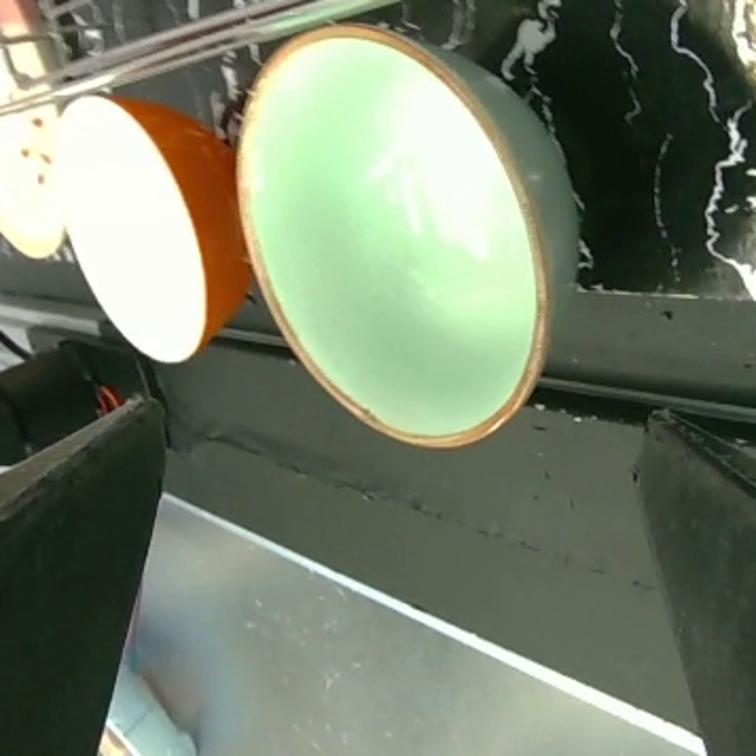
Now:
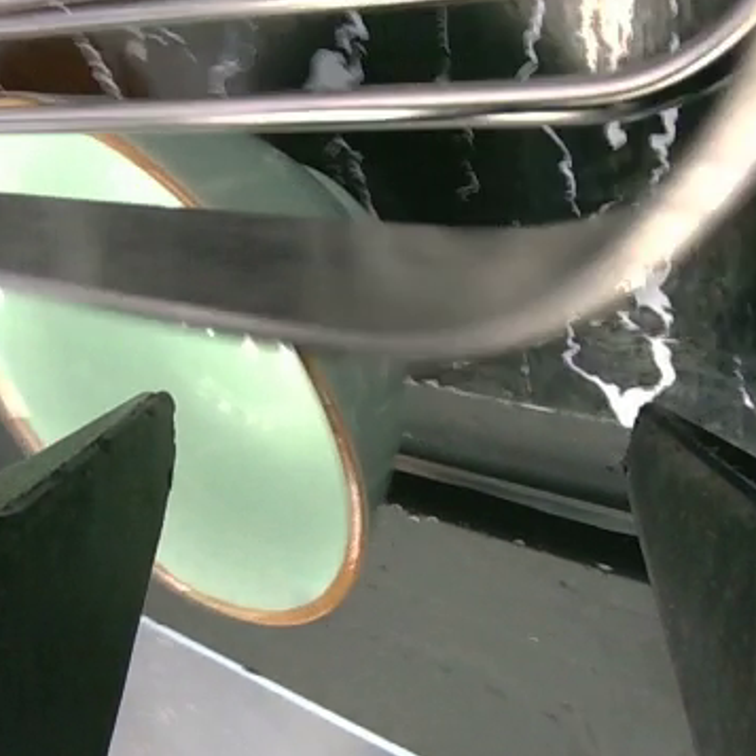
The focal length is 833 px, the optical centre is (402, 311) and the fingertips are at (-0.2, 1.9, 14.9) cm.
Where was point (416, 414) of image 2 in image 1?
[583, 332]
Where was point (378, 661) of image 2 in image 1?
[538, 576]
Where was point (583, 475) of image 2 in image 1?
[719, 375]
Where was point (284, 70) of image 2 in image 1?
[496, 42]
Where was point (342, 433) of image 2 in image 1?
[540, 246]
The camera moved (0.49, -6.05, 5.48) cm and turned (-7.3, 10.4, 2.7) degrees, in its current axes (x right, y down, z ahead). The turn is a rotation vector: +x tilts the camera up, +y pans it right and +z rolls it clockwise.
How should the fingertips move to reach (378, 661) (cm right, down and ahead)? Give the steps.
In image 1: (538, 576)
Lens distortion: small
Corrected for the turn = (538, 576) rotated by (7.3, -10.4, -2.7) degrees = (393, 457)
Shift in y = 457 - 661 = -204 px
Pixels from centre = 457 - 311 = 146 px
Depth = (focal length · move down - pixels from centre · move ahead) / shift = (833 · (-6.05) - 146 · 5.48) / (-204) = (-5039.65 - 800.08) / (-204) = -5839.73 / (-204) = 28.6 cm
Right of the camera = (x - centre x) · depth / focal length = (378 - 402) · 28.6 / 833 = -0.8 cm
Down from the camera = (y - centre y) · depth / focal length = (661 - 311) · 28.6 / 833 = 12.0 cm
From the fingertips = (right, down, depth) - fingertips = (-0.8, 12.0, 28.6) - (-0.2, 1.9, 14.9) = (-0.6, 10.1, 13.7) cm
Between the fingers? no
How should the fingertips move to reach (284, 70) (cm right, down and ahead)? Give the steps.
In image 1: (496, 42)
Lens distortion: small
Corrected for the turn = (496, 42) rotated by (7.3, -10.4, -2.7) degrees = (329, -81)
Shift in y = -81 - 70 = -151 px
Pixels from centre = -81 - 311 = -392 px
Depth = (focal length · move down - pixels from centre · move ahead) / shift = (833 · (-6.05) - (-392) · 5.48) / (-151) = (-5039.65 - (-2148.16)) / (-151) = -2891.49 / (-151) = 19.1 cm
Right of the camera = (x - centre x) · depth / focal length = (284 - 402) · 19.1 / 833 = -2.7 cm
Down from the camera = (y - centre y) · depth / focal length = (70 - 311) · 19.1 / 833 = -5.5 cm
From the fingertips = (right, down, depth) - fingertips = (-2.7, -5.5, 19.1) - (-0.2, 1.9, 14.9) = (-2.5, -7.4, 4.2) cm
Between the fingers? no
